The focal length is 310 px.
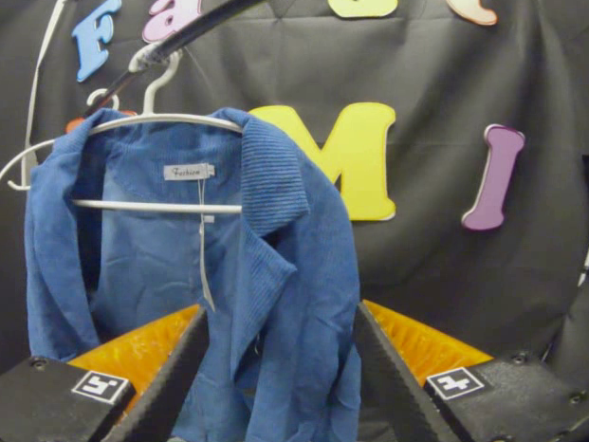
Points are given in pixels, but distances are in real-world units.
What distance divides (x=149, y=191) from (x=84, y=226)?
101 mm

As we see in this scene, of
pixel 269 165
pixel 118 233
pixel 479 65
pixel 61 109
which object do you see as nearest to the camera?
pixel 269 165

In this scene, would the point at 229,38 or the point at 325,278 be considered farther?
the point at 229,38

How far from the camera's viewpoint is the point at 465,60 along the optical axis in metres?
0.576

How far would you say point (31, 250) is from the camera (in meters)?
0.262

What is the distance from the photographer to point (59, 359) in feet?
0.915

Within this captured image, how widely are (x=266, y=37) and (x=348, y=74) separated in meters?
0.250

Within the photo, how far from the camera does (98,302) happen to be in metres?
0.306

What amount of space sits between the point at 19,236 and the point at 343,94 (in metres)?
1.137

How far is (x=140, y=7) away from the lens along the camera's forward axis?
2.193 ft

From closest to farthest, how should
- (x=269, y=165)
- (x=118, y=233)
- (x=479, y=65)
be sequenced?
1. (x=269, y=165)
2. (x=118, y=233)
3. (x=479, y=65)

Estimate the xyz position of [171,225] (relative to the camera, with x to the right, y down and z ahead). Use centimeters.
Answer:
(-12.6, 0.7, 29.6)

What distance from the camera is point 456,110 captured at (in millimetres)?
604

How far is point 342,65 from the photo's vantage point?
0.640 m

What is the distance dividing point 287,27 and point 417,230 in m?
0.662

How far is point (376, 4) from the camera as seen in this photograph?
1.970 ft

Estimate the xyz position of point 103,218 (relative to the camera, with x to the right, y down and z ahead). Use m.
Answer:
(-0.207, 0.002, 0.287)

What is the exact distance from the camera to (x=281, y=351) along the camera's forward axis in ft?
0.875

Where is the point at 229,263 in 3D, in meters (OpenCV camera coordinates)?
(-0.064, 0.048, 0.295)

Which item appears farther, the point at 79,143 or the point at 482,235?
the point at 482,235

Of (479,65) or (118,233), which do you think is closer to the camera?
(118,233)

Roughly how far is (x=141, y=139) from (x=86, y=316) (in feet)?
0.765
